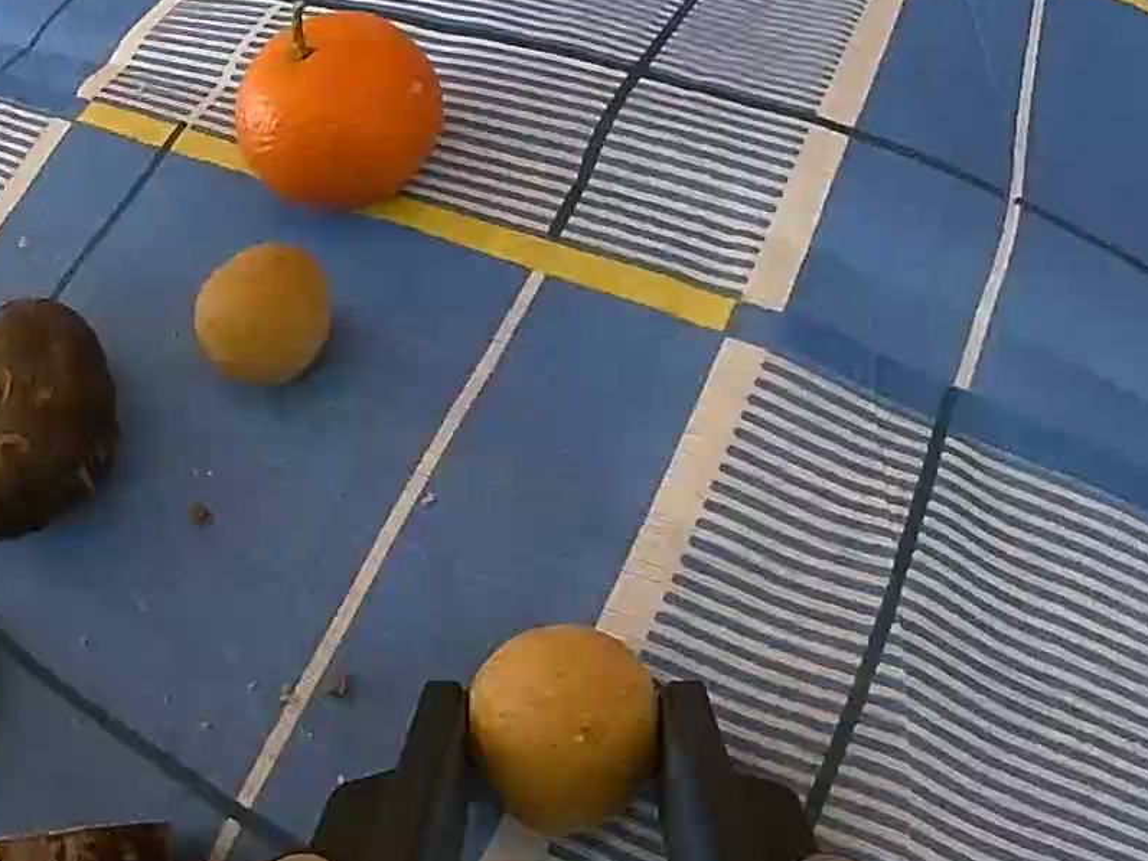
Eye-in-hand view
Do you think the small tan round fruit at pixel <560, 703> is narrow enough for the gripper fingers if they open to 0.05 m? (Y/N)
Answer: Y
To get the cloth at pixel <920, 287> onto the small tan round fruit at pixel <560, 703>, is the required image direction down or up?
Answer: down
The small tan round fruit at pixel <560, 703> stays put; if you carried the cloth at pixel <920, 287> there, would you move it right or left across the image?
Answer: left
